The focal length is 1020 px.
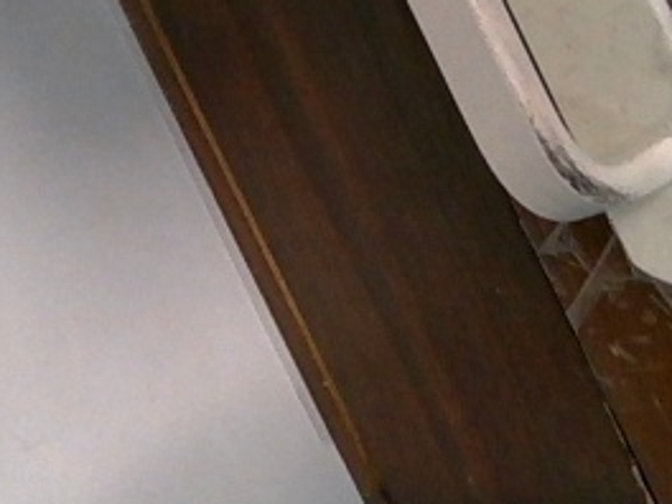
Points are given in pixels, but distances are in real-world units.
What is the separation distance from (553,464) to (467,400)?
0.027m

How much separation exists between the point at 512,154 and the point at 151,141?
0.169 meters

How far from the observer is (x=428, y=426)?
10.98 inches

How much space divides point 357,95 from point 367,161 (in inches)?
0.68

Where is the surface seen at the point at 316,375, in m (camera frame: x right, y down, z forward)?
(-0.006, 0.037, 0.311)

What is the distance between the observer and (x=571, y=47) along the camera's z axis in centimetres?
18.1

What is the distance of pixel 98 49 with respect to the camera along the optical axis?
1.003 ft

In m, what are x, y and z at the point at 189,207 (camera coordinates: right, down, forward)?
(-0.045, -0.014, 0.312)

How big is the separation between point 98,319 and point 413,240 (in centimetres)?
9.8

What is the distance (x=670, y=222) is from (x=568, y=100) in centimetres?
2.8

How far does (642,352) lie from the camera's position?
210 mm

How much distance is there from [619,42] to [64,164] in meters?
0.174

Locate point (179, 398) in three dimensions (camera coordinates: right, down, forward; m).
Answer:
(-0.046, 0.043, 0.298)

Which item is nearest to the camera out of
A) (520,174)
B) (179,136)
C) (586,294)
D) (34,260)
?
(520,174)

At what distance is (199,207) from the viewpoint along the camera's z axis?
12.35 inches

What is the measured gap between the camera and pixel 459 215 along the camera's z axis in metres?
0.234

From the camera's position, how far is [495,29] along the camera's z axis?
15.9 cm

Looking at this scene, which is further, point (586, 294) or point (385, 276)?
point (385, 276)

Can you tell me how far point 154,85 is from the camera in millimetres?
313

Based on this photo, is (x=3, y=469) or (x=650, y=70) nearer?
(x=650, y=70)

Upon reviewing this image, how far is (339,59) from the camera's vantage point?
0.244 meters

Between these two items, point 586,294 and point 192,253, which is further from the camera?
point 192,253

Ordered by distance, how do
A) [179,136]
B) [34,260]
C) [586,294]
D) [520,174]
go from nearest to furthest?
[520,174] → [586,294] → [34,260] → [179,136]
